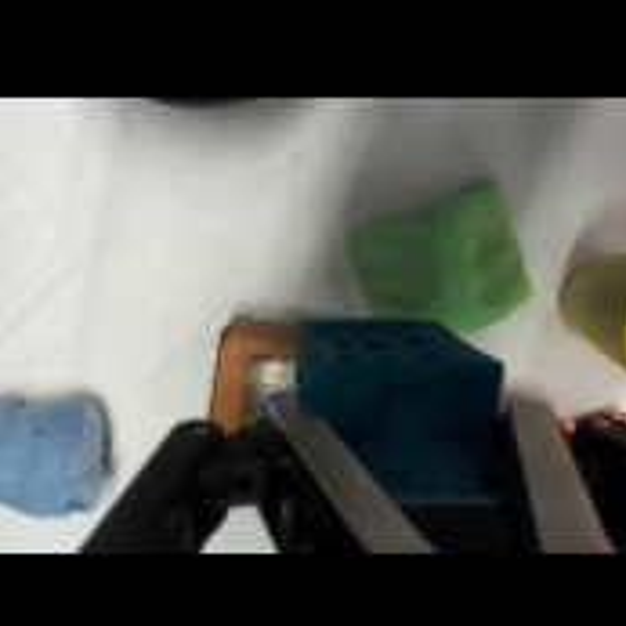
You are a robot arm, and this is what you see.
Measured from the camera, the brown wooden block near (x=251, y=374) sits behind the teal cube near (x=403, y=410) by 0.149 m.
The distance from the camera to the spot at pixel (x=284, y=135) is 0.281 m.
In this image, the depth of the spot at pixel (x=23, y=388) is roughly 0.305 m.
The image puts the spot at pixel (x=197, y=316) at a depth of 0.298 m.
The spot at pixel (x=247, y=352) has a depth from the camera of 0.264 m.
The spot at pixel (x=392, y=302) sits 0.270 m from the camera.
